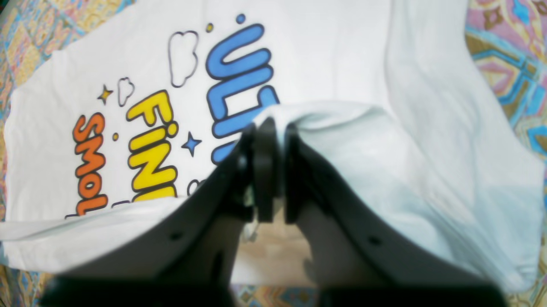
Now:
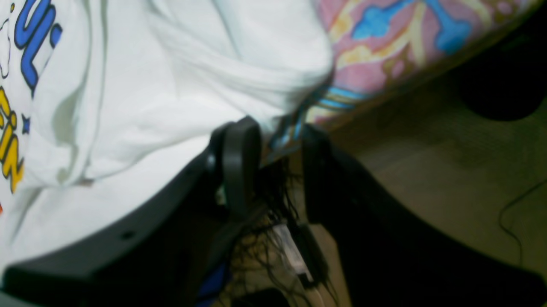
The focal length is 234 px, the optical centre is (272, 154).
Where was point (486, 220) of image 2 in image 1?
out of view
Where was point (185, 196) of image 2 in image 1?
on the gripper
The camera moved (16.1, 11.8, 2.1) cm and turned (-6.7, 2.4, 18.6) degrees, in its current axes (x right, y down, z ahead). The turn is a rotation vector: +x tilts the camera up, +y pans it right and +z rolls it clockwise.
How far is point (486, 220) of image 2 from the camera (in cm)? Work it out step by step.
Match in image 1: out of view, so can't triangulate
Depth ≈ 62.0 cm
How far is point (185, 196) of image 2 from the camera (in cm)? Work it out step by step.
Match in image 1: it moves with the camera, so can't triangulate
Depth ≈ 7.1 cm
